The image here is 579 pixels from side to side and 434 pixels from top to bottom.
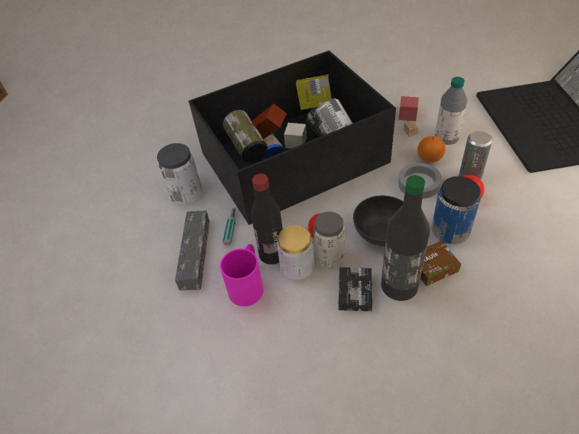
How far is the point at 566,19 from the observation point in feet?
5.546

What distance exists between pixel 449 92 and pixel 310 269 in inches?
21.94

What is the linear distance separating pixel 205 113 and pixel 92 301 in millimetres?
528

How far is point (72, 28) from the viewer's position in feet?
6.245

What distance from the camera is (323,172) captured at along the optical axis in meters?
1.202

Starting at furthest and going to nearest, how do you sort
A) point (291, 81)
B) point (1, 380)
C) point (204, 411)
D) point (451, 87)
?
1. point (291, 81)
2. point (451, 87)
3. point (1, 380)
4. point (204, 411)

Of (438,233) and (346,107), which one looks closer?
(438,233)

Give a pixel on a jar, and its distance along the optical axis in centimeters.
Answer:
[179, 173], 117.6 centimeters

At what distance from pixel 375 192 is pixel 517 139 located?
1.320ft

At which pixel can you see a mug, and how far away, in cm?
[242, 267], 107.3 cm

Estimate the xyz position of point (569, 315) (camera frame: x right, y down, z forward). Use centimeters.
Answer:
(53.9, 19.0, 98.4)

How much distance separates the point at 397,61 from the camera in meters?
1.602

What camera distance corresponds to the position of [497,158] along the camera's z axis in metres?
1.282

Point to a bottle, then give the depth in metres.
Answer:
[265, 220], 1.012 metres

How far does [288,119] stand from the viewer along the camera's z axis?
144.2 cm

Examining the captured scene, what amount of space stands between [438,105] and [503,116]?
0.175m

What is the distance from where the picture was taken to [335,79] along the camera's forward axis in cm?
137.8

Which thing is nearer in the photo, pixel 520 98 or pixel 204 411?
pixel 204 411

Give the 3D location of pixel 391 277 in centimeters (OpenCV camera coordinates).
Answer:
(19.6, 11.7, 98.9)

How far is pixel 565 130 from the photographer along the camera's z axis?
1313 millimetres
